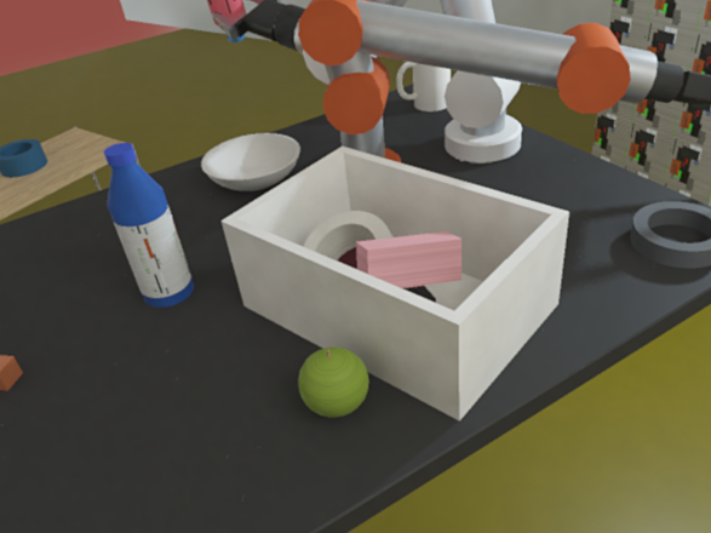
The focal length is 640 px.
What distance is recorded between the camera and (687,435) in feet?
5.072

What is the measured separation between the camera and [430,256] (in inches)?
25.28

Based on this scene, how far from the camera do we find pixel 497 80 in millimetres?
905

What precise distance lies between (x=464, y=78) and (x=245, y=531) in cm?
67.4

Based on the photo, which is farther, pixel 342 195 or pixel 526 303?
pixel 342 195

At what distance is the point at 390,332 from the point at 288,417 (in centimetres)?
13.1

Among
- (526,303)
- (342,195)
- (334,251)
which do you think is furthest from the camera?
(342,195)

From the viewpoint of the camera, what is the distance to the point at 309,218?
2.565 ft

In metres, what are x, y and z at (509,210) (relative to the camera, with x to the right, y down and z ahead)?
(0.161, -0.059, 0.668)

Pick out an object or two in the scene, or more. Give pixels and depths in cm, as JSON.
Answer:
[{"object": "bottle", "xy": [147, 230], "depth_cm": 71.2}, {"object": "mug", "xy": [425, 86], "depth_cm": 112.9}, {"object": "block", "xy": [412, 259], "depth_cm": 63.7}]

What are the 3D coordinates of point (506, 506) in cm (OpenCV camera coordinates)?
(34.4, 54.6, 144.3)

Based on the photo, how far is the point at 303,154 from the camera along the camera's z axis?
1067mm

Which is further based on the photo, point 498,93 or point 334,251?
point 498,93

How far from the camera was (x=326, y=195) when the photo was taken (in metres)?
0.793

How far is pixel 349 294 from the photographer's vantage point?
603mm

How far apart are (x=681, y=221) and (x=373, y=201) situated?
385 mm

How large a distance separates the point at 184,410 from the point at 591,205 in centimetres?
58.1

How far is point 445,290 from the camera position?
2.434 feet
